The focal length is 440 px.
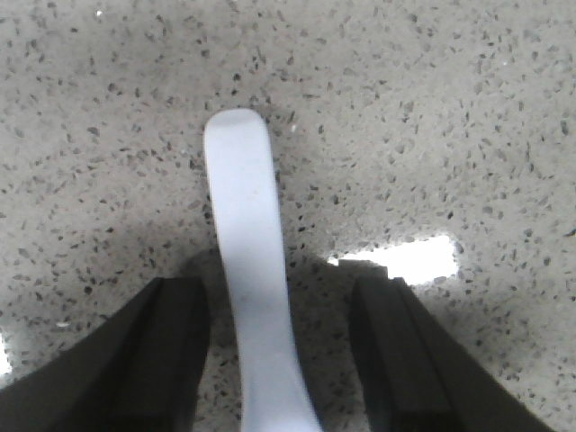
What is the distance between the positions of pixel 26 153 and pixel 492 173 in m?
0.137

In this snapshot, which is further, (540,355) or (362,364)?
(540,355)

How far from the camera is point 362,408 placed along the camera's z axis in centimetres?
13.3

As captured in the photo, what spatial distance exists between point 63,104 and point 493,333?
0.145 metres

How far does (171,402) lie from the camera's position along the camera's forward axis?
0.071 m

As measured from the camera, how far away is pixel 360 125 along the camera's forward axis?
13.3 cm

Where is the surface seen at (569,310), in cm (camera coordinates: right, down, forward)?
(8.9, 3.4, 13.7)

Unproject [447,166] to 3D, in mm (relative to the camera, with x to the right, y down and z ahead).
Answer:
(51, -9, 134)

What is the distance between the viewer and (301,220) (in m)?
0.134

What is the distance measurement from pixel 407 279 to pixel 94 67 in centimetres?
11.2

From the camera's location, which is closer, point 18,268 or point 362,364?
point 362,364

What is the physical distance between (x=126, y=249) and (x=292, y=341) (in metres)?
0.055

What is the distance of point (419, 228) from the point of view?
0.134 metres

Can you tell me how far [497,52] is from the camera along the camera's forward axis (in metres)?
0.133

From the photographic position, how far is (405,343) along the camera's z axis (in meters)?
0.084

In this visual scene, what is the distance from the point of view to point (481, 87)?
5.23 inches

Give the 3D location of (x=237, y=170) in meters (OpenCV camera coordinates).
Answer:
(-0.010, -0.007, 0.118)

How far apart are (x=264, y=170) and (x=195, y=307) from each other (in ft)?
0.130

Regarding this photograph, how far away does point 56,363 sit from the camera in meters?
0.075

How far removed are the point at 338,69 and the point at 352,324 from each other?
73mm

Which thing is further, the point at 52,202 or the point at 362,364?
the point at 52,202
